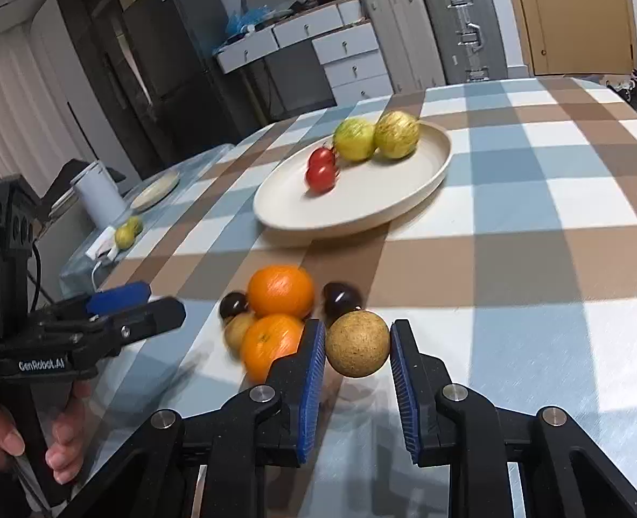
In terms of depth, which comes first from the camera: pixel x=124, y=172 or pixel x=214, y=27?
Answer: Between pixel x=124, y=172 and pixel x=214, y=27, the one closer to the camera is pixel x=214, y=27.
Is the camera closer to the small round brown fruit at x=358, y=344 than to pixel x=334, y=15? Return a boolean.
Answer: True
